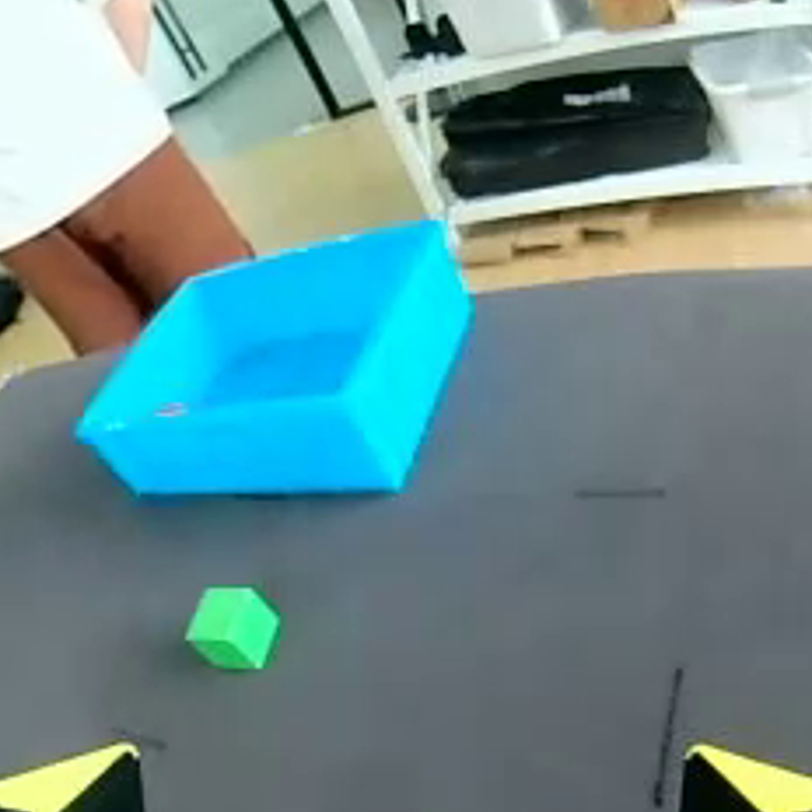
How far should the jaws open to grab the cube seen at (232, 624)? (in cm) To grasp the cube seen at (232, 624), the gripper must open about 4.3 centimeters.
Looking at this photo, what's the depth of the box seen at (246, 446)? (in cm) The distance from the camera to the box seen at (246, 446) is 40.5 centimeters.
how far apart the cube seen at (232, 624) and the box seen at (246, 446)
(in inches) Going straight from the cube seen at (232, 624) to the box seen at (246, 446) covers 4.2 inches.
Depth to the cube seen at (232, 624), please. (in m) Relative to the camera, the cube seen at (232, 624) sits at a depth of 0.348 meters.
